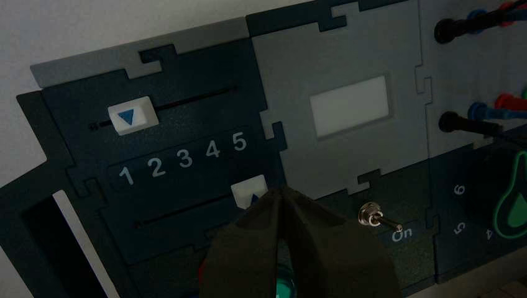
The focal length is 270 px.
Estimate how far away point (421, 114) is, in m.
0.17
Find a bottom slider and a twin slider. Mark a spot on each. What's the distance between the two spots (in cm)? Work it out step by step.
Bottom slider: pixel (249, 189), depth ≈ 14.3 cm
Twin slider: pixel (131, 116), depth ≈ 11.6 cm
Gap across the image ≈ 6.1 cm
Depth gap = 14.3 - 11.6 = 2.7 cm
Distance = √(gap across the image² + depth gap²) = √(6.1² + 2.7²) = 6.7 cm
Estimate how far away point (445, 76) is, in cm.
16.7
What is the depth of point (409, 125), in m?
0.17
